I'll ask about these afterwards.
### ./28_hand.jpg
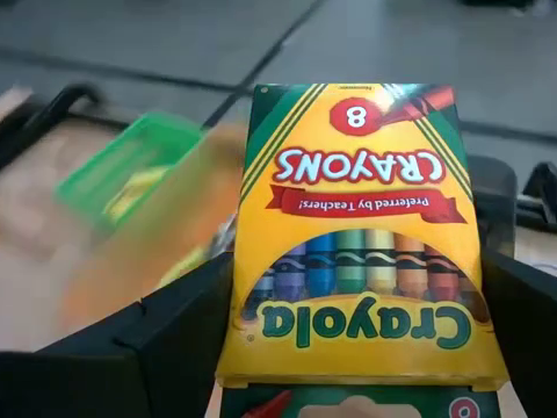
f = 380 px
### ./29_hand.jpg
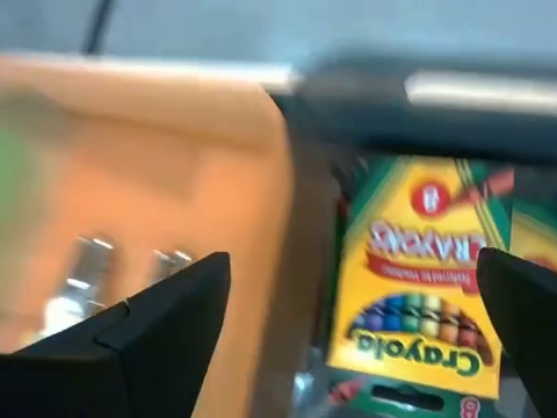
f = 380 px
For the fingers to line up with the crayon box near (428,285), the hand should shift 0.03m right.
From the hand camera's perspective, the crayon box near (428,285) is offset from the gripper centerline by 0.03m down.
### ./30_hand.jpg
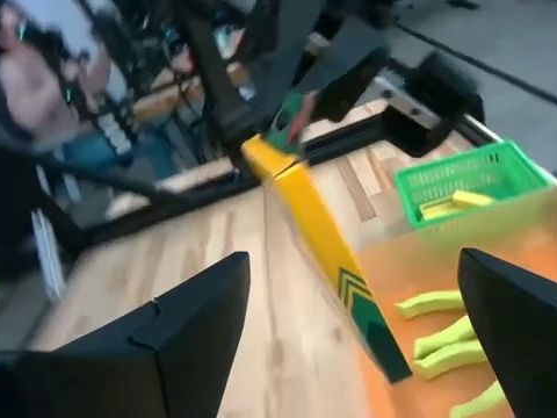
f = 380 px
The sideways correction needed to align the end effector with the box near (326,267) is 0.01m left.
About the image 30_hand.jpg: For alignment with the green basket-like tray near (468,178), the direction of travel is right.
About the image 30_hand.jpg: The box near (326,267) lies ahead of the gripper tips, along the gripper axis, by 0.02m.
